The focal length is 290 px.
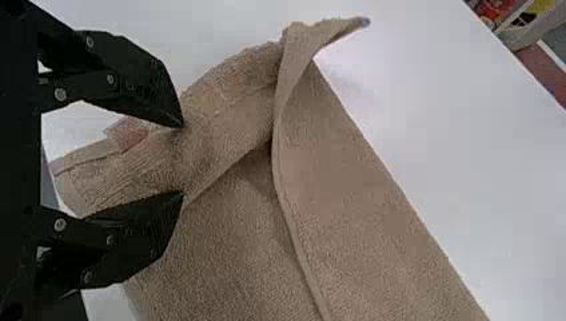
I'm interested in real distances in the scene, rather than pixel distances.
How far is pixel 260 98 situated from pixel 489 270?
253mm

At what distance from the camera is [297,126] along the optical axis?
0.836 ft

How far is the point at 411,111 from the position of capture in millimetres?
318

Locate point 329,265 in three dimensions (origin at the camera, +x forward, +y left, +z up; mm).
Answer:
(216, -34, -79)

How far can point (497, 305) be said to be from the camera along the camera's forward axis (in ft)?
0.798

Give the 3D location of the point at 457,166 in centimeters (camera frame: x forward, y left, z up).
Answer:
(30.1, -18.3, -0.8)

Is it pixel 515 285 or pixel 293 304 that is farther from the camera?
pixel 515 285

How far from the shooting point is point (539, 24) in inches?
77.84

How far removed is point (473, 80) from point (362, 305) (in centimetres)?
33.0

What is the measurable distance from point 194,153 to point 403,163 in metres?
0.197

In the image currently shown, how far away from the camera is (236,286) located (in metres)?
0.197

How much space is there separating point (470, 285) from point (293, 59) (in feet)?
0.802

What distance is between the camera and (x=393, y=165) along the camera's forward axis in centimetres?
27.9

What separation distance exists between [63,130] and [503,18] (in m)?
1.644

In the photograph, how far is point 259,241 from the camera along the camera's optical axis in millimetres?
217

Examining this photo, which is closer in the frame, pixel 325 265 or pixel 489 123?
pixel 325 265

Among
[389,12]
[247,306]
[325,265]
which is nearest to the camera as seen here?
[247,306]

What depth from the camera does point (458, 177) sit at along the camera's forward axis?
29.5cm

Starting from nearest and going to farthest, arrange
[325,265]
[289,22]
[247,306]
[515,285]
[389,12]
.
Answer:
[247,306] → [325,265] → [515,285] → [289,22] → [389,12]

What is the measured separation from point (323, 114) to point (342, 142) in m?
0.032

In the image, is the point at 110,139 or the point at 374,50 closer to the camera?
the point at 110,139

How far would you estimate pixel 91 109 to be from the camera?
223 mm

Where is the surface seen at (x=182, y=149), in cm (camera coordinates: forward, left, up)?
(20.7, 7.3, 0.7)
